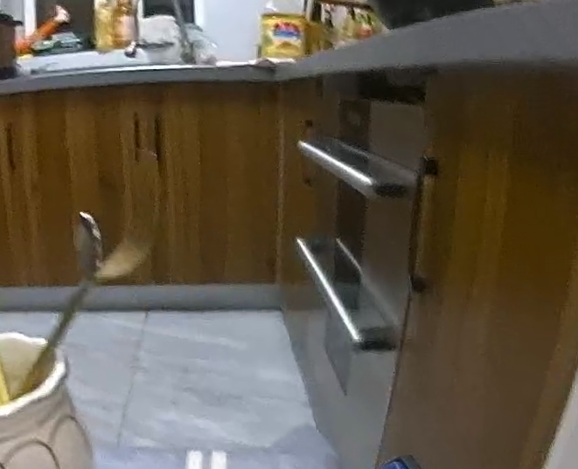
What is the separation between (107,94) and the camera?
1506 millimetres

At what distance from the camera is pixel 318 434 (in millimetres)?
398

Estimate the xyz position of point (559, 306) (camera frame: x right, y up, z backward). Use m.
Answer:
(0.192, -0.042, -0.343)

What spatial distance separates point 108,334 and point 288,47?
115.0 centimetres

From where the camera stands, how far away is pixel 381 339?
0.713 metres

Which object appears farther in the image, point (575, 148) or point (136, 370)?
point (136, 370)

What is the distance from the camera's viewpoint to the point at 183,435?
1.106 meters

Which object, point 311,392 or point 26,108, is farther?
point 26,108

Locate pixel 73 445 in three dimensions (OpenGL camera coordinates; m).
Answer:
(-0.092, -0.092, -0.208)

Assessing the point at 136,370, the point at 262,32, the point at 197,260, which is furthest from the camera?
the point at 262,32

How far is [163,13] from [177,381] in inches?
58.00

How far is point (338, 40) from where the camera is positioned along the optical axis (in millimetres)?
1832

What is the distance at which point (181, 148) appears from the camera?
1587mm

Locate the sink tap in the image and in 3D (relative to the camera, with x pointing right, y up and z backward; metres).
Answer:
[177, 12], at (-0.391, 0.878, -1.954)

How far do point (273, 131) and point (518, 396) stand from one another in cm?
132.6

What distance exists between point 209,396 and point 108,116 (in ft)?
2.854

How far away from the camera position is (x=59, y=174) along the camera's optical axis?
5.052 feet

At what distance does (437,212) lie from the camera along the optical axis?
0.561 m
